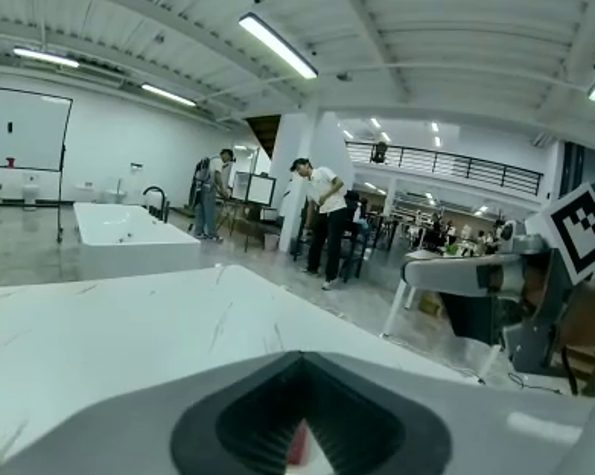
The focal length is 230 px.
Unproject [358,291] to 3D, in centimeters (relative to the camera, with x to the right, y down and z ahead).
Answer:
(80.5, 71.8, 294.1)

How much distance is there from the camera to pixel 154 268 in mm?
1399

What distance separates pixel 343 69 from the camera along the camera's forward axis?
258.0 cm

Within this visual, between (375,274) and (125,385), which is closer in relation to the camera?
(125,385)

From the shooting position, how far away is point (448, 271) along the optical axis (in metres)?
0.173

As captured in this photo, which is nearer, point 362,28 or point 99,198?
point 362,28

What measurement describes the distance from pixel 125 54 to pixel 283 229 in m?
4.280

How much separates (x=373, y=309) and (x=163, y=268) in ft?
7.064

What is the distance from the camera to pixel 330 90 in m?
3.476

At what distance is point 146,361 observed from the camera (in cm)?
28.0

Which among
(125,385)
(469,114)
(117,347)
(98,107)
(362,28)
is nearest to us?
(125,385)

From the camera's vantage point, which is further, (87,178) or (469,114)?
(87,178)

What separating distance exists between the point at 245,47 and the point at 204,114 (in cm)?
245.4

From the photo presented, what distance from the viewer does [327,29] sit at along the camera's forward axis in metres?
1.985

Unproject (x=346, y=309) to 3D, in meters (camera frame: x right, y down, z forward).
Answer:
(0.517, 0.771, 2.352)

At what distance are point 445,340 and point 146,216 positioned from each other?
3.300 metres

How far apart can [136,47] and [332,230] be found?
433.1 cm

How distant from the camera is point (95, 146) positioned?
3.564 meters

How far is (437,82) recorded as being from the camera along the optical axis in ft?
7.903

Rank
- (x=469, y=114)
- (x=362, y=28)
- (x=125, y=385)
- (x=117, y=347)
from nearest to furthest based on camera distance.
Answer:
(x=125, y=385)
(x=117, y=347)
(x=362, y=28)
(x=469, y=114)

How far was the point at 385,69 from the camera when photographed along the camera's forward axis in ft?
7.238

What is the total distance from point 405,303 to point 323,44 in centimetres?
344.6

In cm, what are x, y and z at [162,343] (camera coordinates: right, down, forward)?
(-22.4, 17.6, 32.9)
